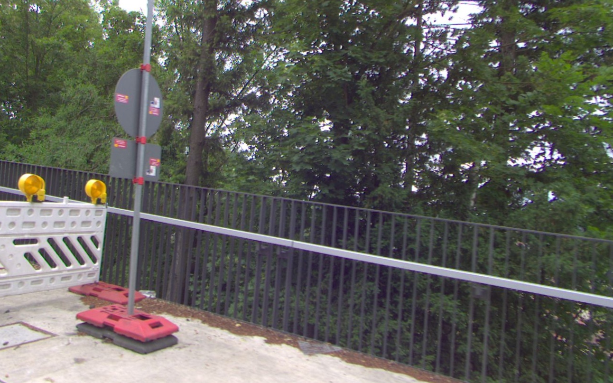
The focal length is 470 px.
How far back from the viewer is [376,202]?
21.1 ft

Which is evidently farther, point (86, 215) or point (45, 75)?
point (45, 75)

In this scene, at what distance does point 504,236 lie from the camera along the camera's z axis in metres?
7.14

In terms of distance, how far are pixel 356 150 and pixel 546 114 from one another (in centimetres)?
407

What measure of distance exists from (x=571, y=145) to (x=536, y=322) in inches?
153

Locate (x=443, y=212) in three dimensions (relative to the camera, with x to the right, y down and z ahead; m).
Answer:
(2.00, 0.30, 7.19)

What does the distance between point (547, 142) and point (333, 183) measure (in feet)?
15.6

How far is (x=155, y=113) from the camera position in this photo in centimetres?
422

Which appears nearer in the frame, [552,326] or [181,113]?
[552,326]

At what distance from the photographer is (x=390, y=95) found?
6815 mm

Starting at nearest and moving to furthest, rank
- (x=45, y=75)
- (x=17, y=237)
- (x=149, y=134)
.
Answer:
1. (x=149, y=134)
2. (x=17, y=237)
3. (x=45, y=75)

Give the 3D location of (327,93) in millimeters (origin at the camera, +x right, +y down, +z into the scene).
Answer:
(326, -1562, 7848)

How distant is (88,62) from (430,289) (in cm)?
1298

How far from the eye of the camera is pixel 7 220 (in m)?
4.37

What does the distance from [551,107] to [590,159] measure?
3.53ft

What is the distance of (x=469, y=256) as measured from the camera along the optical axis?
7.00m

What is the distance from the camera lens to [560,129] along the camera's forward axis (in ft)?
28.3

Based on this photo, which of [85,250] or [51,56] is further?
[51,56]

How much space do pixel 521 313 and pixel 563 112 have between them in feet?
12.4

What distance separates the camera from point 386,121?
6.41 m

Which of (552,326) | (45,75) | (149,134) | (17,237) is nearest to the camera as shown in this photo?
(149,134)

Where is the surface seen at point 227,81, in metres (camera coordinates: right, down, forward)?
(-1.61, -2.12, 9.33)

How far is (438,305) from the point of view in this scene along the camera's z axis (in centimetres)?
627
